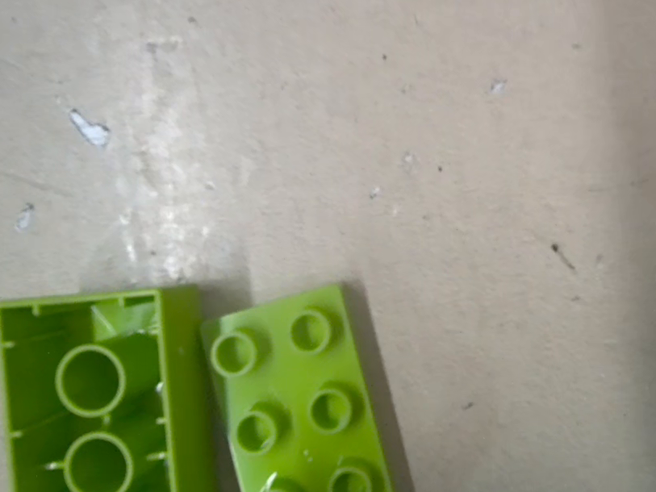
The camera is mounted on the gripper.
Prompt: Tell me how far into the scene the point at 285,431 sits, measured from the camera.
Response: Roughly 122 mm.

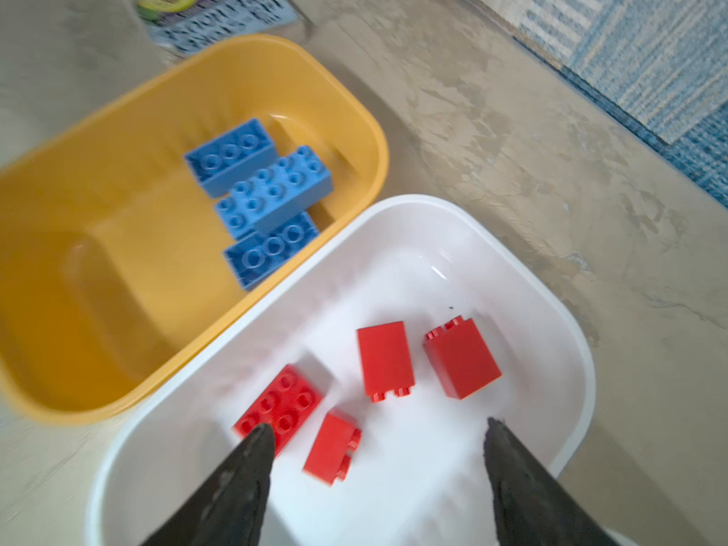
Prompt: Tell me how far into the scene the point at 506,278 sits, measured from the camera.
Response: Roughly 190 mm.

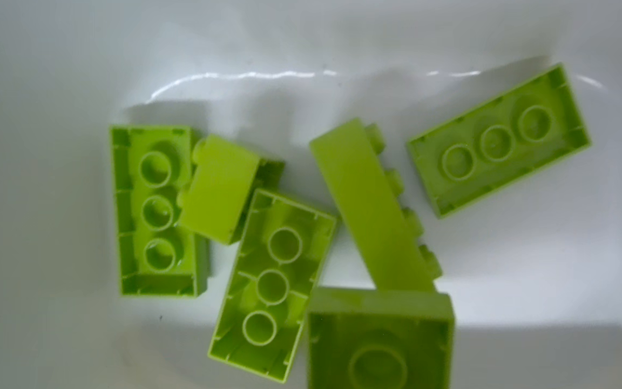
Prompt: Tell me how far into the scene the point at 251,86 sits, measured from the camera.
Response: Roughly 158 mm.

